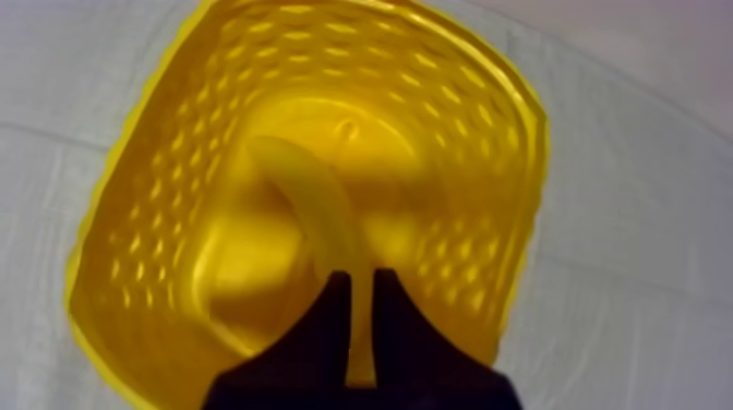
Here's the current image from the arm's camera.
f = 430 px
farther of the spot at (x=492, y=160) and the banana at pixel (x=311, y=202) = banana at pixel (x=311, y=202)
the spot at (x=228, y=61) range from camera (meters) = 0.208
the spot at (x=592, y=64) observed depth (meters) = 0.339
